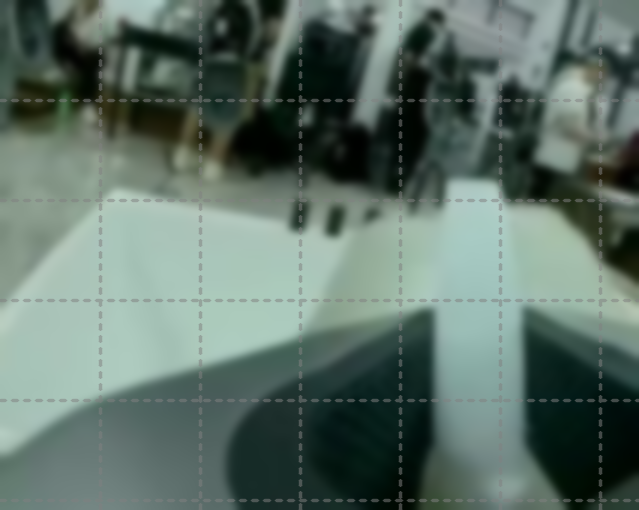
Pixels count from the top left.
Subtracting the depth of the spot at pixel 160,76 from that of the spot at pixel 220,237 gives -2.44 m.
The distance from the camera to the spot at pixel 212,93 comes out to 2.20 m.
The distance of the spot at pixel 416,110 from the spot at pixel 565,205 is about 1.49 m.
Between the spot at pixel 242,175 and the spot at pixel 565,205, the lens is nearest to the spot at pixel 565,205.
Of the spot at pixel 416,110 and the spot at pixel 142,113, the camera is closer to the spot at pixel 416,110.
